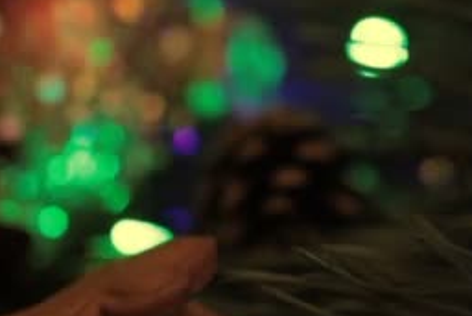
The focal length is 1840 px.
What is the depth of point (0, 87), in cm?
59.0
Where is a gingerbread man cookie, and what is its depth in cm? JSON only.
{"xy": [94, 311], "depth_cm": 38.3}
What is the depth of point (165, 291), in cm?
38.7
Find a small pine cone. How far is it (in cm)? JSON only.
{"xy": [279, 183], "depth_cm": 56.2}
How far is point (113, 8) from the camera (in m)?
0.619
